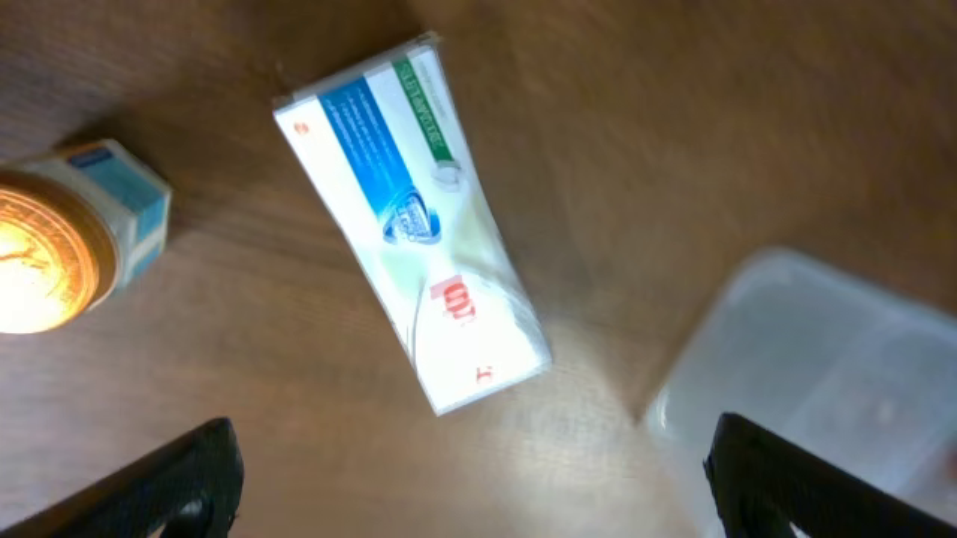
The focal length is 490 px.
fingertip approach offset of the gold-lidded jar: 4 centimeters
in-plane offset from the gripper axis to the gold-lidded jar: 11 centimeters left and 2 centimeters up
